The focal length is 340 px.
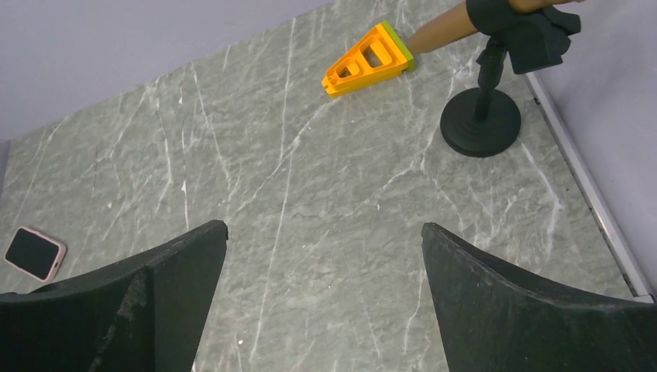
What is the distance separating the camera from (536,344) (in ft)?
0.21

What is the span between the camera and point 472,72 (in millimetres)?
525

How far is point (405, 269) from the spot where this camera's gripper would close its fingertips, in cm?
35.0

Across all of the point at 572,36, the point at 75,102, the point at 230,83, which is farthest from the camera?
the point at 75,102

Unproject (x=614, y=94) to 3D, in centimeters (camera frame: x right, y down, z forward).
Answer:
(30.9, -9.9, 36.6)

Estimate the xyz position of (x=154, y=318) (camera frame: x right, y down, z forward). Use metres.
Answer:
(-0.050, 0.037, 0.092)

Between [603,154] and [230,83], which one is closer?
[603,154]

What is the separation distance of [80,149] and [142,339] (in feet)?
2.76

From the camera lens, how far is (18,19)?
0.57 metres

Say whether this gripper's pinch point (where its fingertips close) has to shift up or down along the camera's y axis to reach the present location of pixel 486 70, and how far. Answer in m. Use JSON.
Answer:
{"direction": "up", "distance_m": 0.144}

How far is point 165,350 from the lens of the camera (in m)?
0.10

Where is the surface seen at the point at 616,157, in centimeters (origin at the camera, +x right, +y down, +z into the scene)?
(33.4, -3.2, 39.4)

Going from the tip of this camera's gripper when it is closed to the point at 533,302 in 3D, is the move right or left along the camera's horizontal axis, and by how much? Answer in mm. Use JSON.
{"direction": "right", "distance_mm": 44}

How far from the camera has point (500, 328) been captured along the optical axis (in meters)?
0.08

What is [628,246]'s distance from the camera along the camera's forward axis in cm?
40.7

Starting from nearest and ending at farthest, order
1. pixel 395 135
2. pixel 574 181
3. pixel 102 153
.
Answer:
pixel 574 181 → pixel 395 135 → pixel 102 153

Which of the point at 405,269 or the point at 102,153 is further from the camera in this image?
the point at 102,153

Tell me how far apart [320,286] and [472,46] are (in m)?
0.45

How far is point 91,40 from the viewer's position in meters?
0.63

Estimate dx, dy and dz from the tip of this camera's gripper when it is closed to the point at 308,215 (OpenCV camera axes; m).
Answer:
(-0.035, 0.031, 0.385)

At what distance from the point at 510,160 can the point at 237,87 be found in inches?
19.66

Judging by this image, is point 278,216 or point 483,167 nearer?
point 483,167

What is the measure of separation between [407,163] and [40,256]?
735 millimetres

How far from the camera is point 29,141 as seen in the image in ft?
2.63

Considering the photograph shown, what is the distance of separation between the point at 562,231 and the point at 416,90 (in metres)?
0.29

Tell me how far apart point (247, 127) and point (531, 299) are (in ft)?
1.98

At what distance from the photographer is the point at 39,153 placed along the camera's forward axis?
77.7 cm
